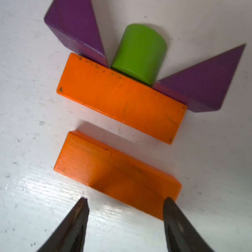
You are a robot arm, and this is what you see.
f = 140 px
Compute the x-y correction (end-effector frame, no approach) needed to point the gripper at the orange block at pixel (121, 98).
A: 0 cm left, then 6 cm up
B: 0 cm left, then 6 cm down
A: 0 cm left, then 6 cm up
How far is the orange block at pixel (121, 98) in front of your fingers, counting only the direction they point?
A: 6 cm
B: 3 cm
B: 3 cm
Find the left/right offset of the green cylinder at pixel (140, 51) relative to the tips of the gripper. Give it in cm.
1 cm right
Report the green cylinder at pixel (140, 51)'s offset above or below the gripper's aim line in the gripper frame.
A: 9 cm up
B: 9 cm down
A: 9 cm up
